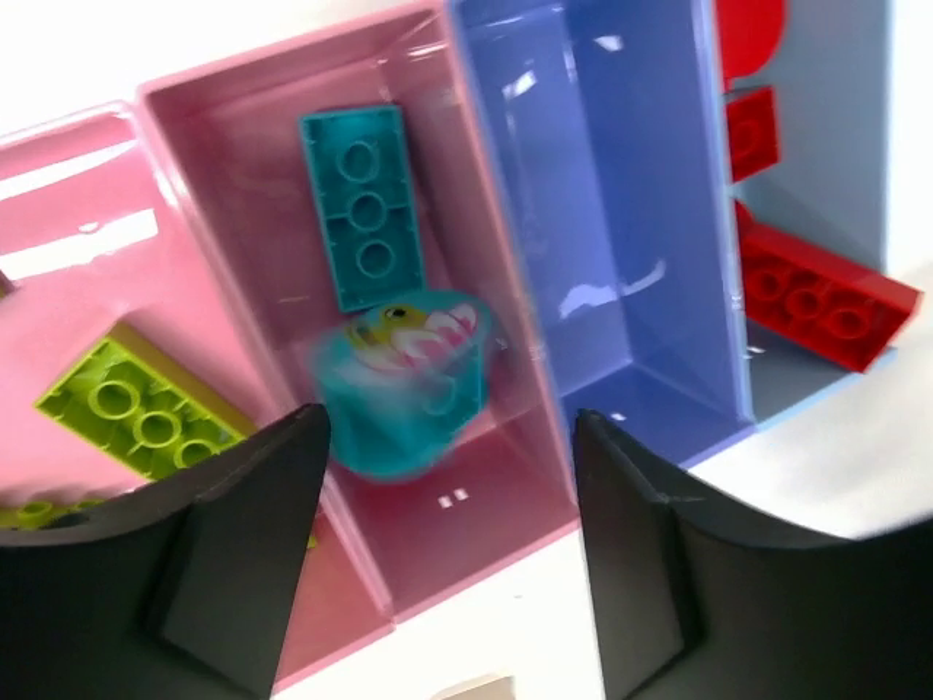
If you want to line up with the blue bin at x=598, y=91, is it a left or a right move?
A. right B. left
A.
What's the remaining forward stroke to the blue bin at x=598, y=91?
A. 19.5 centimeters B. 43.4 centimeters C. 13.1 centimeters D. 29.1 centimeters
C.
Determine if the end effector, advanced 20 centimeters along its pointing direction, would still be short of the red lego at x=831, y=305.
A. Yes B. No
B.
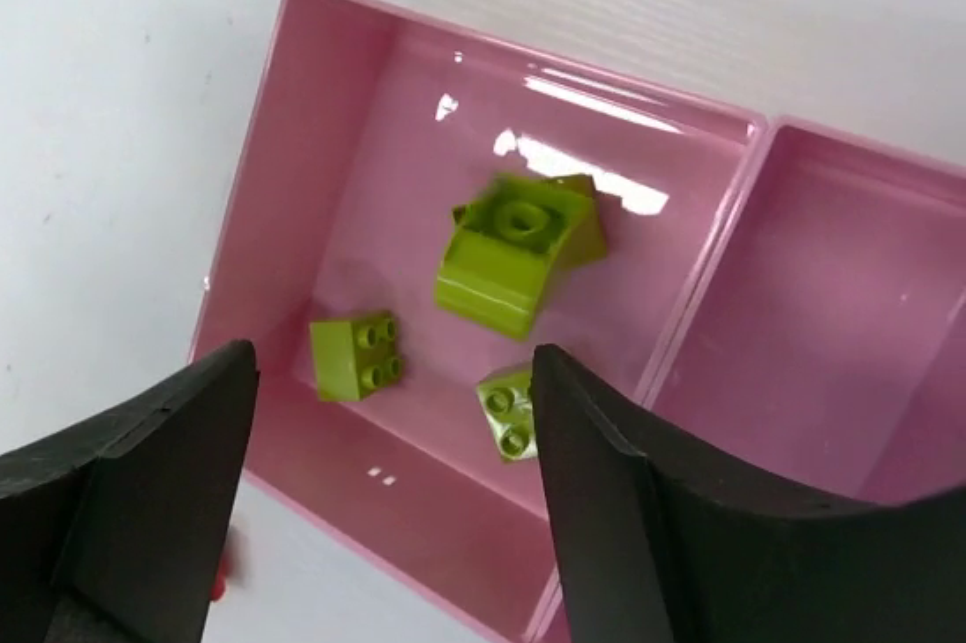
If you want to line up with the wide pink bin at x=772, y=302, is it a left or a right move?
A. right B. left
A.
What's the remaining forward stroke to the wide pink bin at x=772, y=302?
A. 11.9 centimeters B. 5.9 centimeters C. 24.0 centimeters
B.
